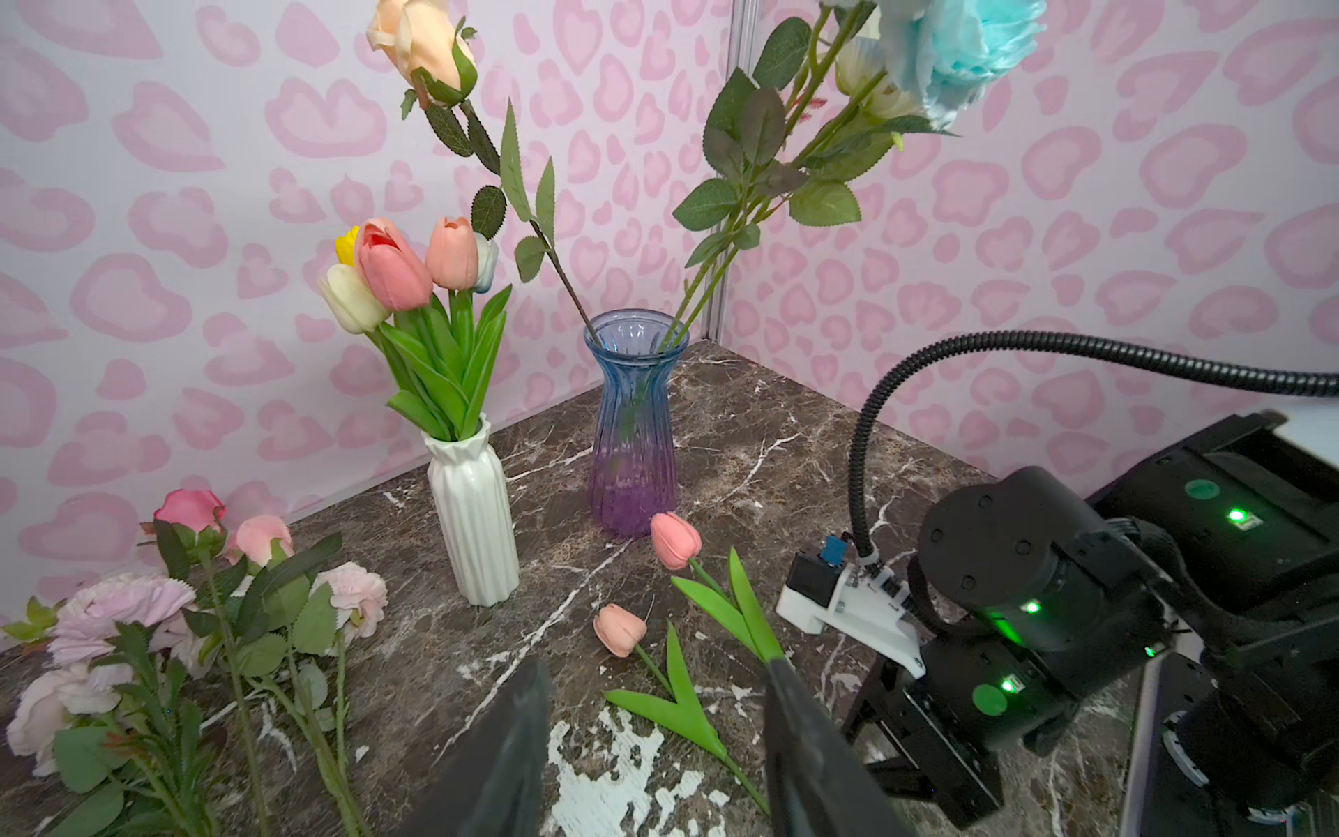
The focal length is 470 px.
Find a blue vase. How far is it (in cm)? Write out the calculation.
Location: (634, 483)
Opposite edges: (635, 309), (640, 536)
Apparent size = sqrt((640 - 635)^2 + (536 - 309)^2) = 227 px
Real size: about 23.4 cm
Distance from the camera = focal length * real size / apparent size = 470 * 23.4 / 227 = 48.4 cm
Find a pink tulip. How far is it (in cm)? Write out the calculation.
Location: (397, 277)
Opposite edges: (368, 283), (412, 251)
Apparent size = sqrt((412 - 368)^2 + (283 - 251)^2) = 54 px
Real size: about 3.0 cm
Distance from the camera = focal length * real size / apparent size = 470 * 3.0 / 54 = 26.1 cm
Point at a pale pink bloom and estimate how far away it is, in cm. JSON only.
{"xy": [146, 600], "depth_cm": 33.8}
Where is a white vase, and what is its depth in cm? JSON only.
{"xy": [467, 480], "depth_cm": 37.9}
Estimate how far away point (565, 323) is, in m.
0.750
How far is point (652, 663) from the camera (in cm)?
41.7
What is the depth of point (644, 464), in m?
0.489
